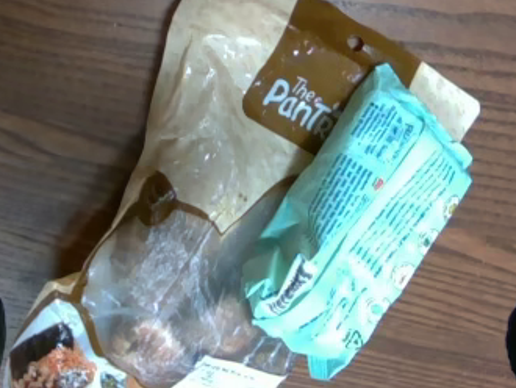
Shift the hand to face the brown snack pouch: how much over and up or down? Right 1.4 centimetres, then up 0.8 centimetres
What forward distance along the gripper's axis separates the fingertips from the teal-green plastic packet? 11.0 centimetres
How far is it, along the gripper's heading, from the fingertips to the brown snack pouch? 13.6 centimetres
How much left-right adjustment before the fingers are lined up with the teal-green plastic packet? Right 5.7 centimetres
